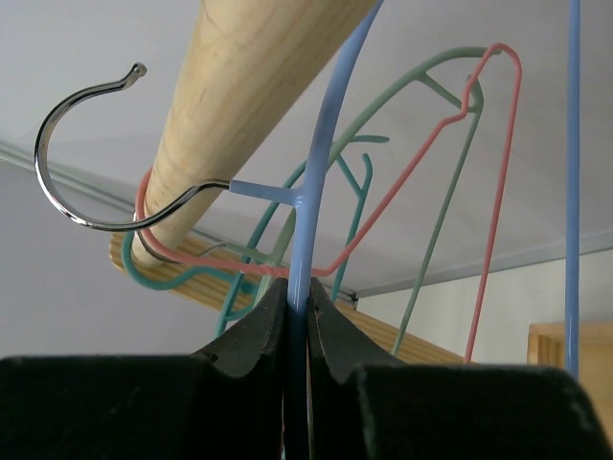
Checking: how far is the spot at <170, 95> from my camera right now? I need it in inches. 20.2
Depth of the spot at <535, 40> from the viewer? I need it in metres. 0.333
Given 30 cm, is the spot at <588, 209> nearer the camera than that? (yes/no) No.
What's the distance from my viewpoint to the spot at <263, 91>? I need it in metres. 0.078
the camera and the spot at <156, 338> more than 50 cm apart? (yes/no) Yes.
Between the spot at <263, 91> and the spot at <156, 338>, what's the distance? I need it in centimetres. 88.7
